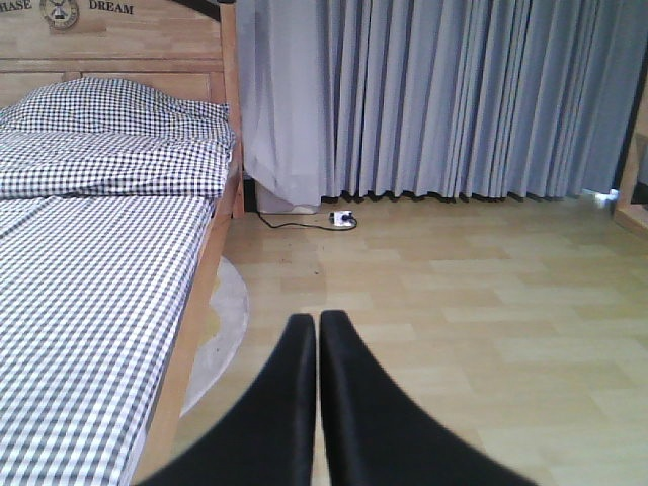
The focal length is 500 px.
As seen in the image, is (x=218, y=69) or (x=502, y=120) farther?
(x=502, y=120)

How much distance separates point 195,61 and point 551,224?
1.924 m

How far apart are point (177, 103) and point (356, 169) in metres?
1.038

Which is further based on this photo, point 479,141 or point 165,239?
point 479,141

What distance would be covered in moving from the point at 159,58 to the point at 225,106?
47.5cm

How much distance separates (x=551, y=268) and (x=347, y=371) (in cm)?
223.1

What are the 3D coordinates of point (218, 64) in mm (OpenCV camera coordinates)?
(-456, -750, 2408)

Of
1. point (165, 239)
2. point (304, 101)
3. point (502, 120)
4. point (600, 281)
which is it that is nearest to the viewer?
point (165, 239)

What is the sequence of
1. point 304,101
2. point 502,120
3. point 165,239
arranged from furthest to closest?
point 502,120 → point 304,101 → point 165,239

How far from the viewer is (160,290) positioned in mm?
967

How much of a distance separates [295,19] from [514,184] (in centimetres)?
147.2

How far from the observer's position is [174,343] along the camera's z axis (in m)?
0.947

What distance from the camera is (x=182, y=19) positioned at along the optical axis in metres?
2.333

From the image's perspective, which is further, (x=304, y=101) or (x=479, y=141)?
(x=479, y=141)

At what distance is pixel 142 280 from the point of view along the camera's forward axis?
0.990 metres

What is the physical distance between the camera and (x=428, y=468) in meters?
0.061

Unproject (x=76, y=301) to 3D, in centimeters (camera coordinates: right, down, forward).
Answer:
(-43.3, 14.7, 92.3)

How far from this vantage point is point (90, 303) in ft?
3.019

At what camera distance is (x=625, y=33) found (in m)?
2.724

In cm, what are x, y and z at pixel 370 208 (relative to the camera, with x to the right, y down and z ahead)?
(30.5, -6.9, 270.5)

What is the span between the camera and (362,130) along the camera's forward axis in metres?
2.631

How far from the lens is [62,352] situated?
0.814m

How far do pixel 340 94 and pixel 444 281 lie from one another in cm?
112.2
